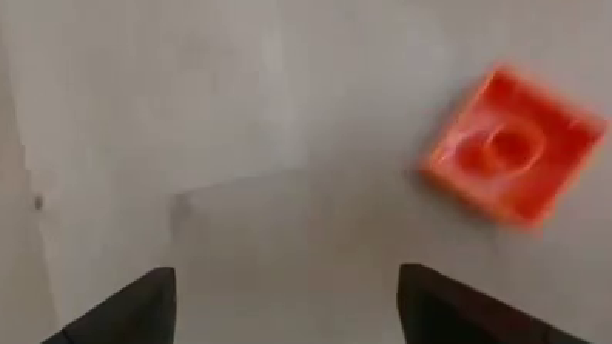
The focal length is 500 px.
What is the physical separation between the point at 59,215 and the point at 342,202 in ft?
0.313

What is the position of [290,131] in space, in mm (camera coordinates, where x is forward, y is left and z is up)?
(160, 5, 12)

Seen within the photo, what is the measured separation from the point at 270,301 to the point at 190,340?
0.098 feet

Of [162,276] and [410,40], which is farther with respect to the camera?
[410,40]

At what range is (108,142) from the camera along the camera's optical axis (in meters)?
0.162

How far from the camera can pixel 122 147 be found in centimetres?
16.2

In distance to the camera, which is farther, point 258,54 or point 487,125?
point 258,54

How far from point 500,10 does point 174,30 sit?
0.099 meters

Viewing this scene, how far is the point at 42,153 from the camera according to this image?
162mm

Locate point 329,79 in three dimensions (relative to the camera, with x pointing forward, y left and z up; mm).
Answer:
(160, -6, 28)

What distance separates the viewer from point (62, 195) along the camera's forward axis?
16.2 cm

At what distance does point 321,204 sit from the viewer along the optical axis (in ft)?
0.521

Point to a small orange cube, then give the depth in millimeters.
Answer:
[512, 142], 138 millimeters

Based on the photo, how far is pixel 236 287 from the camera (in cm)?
15.8

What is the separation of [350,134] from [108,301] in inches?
3.77

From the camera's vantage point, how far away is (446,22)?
0.160m

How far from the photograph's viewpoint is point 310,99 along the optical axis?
0.160 metres

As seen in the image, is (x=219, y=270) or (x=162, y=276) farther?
(x=219, y=270)
